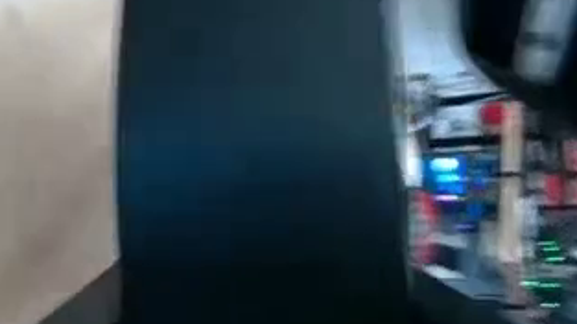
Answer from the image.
Q1. What depth would a depth sensor at the camera report for the point at (288, 282)?
A: 207 millimeters B: 126 millimeters C: 77 millimeters D: 339 millimeters
A1. C

Q2. Tell me the distance from the viewpoint to the point at (388, 148).
A: 79 millimeters B: 19 millimeters C: 39 millimeters
A2. A

Q3. If you measured straight from the point at (334, 19) to the point at (391, 69) with a ruler, what would you get?
A: 39 millimeters B: 20 millimeters C: 76 millimeters D: 10 millimeters
A3. D

Q4. How far from the point at (190, 43) is the point at (388, 148), in millimeters?
A4. 29 millimeters

Q5. What's the distance between the point at (329, 52) and the point at (367, 94), in millimeters?
A5. 7 millimeters

Q6. what is distance of the point at (367, 94) to the camera
A: 79 millimeters B: 154 millimeters
A6. A

Q7. What's the camera depth reading for the point at (190, 43)?
A: 77 millimeters B: 52 millimeters
A7. A

